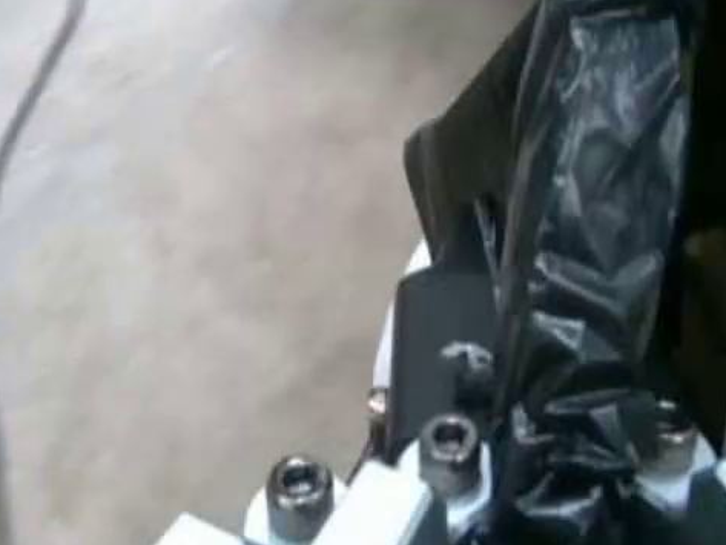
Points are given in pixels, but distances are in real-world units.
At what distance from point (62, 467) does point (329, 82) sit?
0.342 m

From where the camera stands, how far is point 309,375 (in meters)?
0.529

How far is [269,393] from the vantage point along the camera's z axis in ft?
1.718

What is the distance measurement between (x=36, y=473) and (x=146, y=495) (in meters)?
0.087

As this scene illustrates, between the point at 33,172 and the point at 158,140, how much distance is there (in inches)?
4.74

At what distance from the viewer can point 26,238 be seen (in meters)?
0.665

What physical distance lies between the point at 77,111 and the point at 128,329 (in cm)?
25.1

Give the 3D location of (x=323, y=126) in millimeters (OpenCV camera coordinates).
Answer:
(-37, -101, 692)

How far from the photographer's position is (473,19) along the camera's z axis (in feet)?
2.430

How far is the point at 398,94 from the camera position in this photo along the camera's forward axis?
27.39 inches

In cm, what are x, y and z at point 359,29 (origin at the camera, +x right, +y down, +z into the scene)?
(-0.4, -18.5, 75.9)

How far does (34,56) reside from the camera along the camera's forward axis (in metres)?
0.824

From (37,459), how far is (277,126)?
0.285 meters

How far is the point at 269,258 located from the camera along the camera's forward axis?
59.3cm

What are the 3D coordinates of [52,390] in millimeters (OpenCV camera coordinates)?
(-226, 64, 565)

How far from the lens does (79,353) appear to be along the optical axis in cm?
57.9

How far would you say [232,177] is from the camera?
655mm

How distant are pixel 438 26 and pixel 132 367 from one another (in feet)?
1.257
